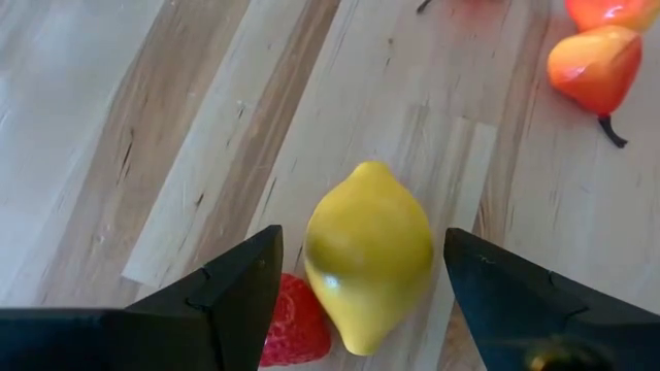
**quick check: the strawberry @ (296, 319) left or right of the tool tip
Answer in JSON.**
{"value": "left"}

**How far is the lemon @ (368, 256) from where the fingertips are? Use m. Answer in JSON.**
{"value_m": 0.014}

